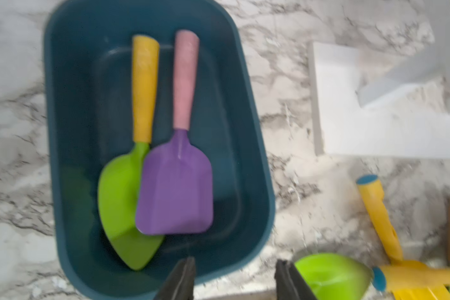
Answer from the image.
The forward offset of the shovel at 175,202 from the gripper's fingertips along the tool axis is 97 millimetres.
The TCP must translate sideways to align with the pink handle at 187,41, by 50 millimetres left.
In the pointing direction, the distance still to close between the jaws and the pink handle at 187,41 is 192 millimetres.
The TCP must translate sideways to align with the yellow handle at 145,60, by 89 millimetres left.
Lining my fingers up with the shovel at 175,202 takes a sideways move of 56 millimetres left.
Relative to where the jaws point in the wrist view, the pink handle at 187,41 is 81 millimetres up.
